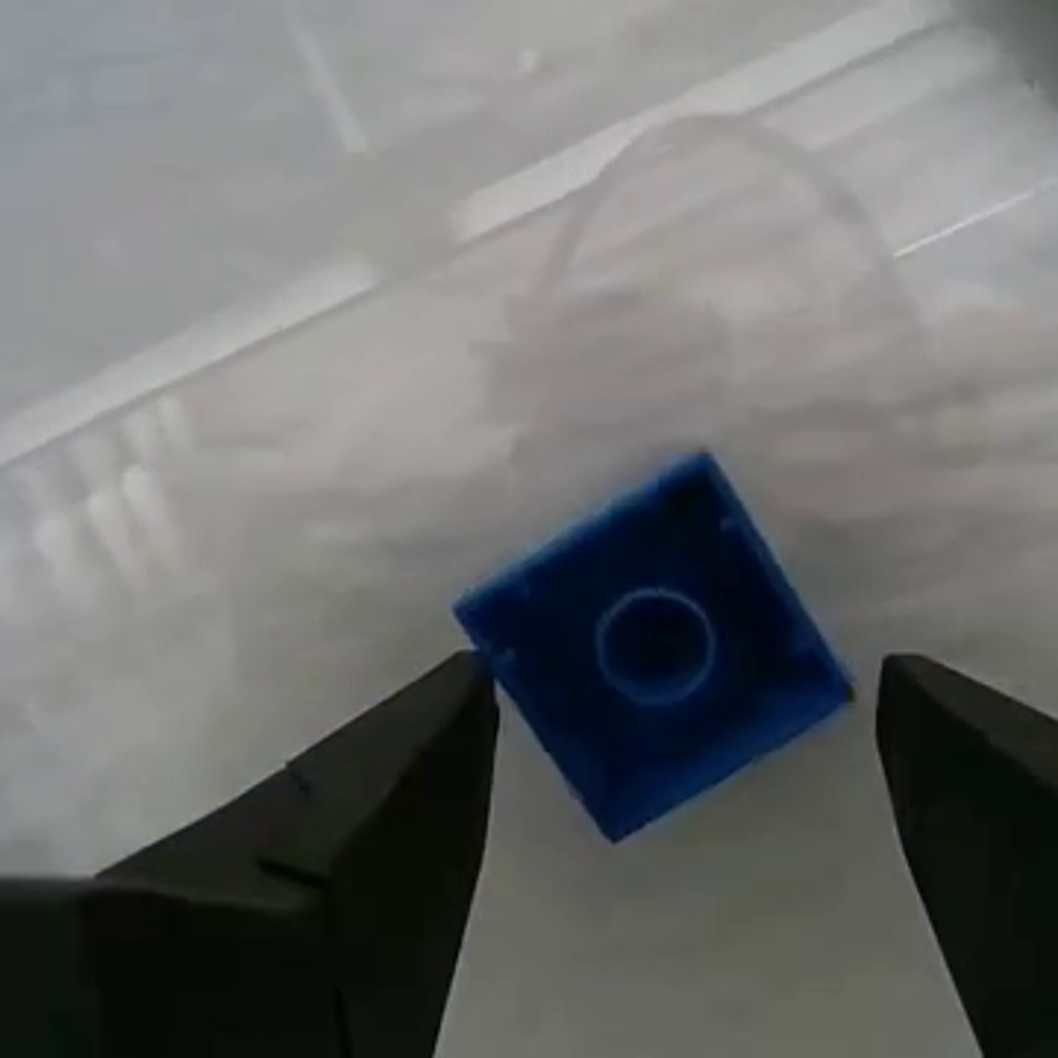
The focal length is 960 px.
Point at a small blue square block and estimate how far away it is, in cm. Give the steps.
Location: (645, 636)
Opposite edges: (577, 524), (731, 774)
Apparent size = √((731 − 577)² + (774 − 524)²) = 294 px
Physical size ≈ 3.8 cm
Depth = focal length × physical size / apparent size = 960 × 3.8 / 294 = 12.4 cm
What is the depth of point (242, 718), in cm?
12.7
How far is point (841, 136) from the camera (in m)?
0.115
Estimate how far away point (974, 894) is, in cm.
8.3
